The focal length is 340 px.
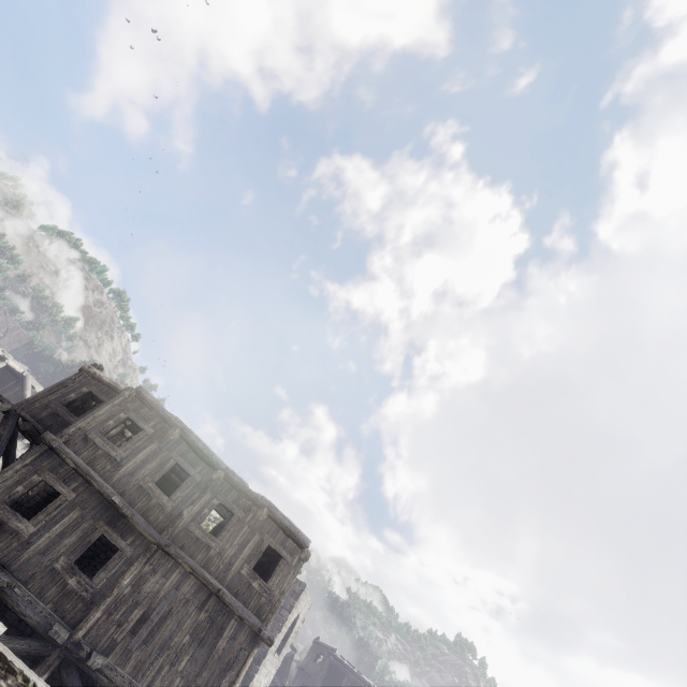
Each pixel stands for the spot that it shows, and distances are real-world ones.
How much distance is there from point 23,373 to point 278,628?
28.4 metres

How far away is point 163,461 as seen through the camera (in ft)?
39.7

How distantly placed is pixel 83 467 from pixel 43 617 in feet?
12.3

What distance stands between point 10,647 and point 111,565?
2.36 metres

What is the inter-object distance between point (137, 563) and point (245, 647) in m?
4.32

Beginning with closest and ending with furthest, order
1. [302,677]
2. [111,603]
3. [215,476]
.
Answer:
[111,603], [215,476], [302,677]

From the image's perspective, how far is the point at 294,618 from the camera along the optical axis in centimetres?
2728

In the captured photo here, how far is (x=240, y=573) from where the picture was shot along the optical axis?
11672mm

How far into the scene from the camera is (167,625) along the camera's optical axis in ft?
33.3

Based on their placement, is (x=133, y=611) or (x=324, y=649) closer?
(x=133, y=611)

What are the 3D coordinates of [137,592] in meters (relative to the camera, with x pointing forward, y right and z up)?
(10.16, -6.08, -7.35)

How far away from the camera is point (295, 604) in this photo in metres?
26.2

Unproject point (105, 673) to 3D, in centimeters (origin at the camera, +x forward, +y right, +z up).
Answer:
(909, -629, -873)

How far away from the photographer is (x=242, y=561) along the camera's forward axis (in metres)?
11.8

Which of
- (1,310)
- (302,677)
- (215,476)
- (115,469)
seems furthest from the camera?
(1,310)

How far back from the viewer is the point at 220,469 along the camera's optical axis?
1282cm

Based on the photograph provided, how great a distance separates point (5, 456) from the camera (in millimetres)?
12938

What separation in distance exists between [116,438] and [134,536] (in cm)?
827

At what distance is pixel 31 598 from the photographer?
9.05m

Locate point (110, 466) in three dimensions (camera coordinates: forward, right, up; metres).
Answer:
(11.23, -7.63, -4.02)

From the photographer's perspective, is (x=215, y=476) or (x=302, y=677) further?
(x=302, y=677)

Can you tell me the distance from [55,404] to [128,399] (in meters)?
3.20

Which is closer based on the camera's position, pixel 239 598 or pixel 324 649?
pixel 239 598
